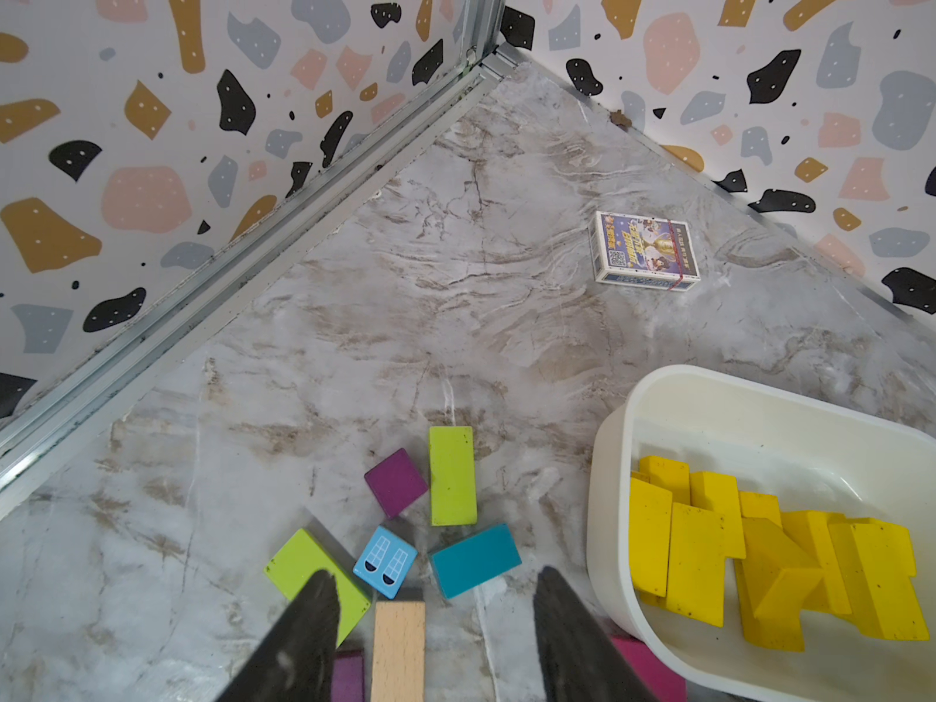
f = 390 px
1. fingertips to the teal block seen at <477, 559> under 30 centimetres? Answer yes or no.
yes
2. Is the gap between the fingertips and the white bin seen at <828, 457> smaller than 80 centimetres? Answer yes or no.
yes
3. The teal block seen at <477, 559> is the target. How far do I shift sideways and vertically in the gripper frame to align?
right by 2.3 centimetres, down by 11.0 centimetres
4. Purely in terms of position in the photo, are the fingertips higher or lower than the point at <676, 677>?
higher
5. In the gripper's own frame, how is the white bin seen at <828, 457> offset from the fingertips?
right by 28.5 centimetres, down by 9.7 centimetres, forward by 16.5 centimetres
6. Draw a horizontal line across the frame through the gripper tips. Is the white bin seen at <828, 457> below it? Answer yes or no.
no
